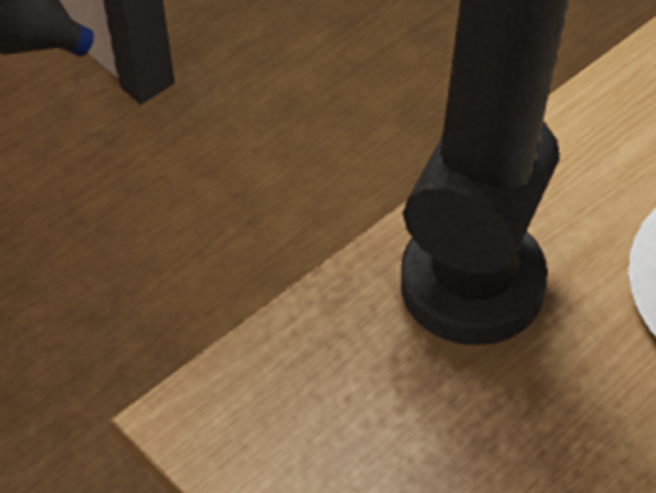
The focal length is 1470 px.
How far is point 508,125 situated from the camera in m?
1.150

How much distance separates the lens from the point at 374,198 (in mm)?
2376

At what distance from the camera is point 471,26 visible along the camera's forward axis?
1089 millimetres

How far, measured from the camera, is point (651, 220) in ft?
4.635

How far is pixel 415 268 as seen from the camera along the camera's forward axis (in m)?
1.363

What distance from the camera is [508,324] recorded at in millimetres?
1331

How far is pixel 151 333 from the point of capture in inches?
87.53
